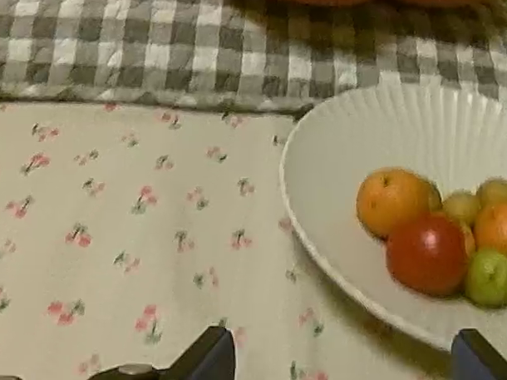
Input: The red tomato at 427,250 narrower than 7.5cm?
Output: yes
Input: Down or up in the picture: which way must the red tomato at 427,250 go to end up at the white ribbed plate at 455,137?
Output: up
Input: Keeping the camera still, which direction would the red tomato at 427,250 have to move to be centred left-to-right in the image? Answer left or right.
Output: left
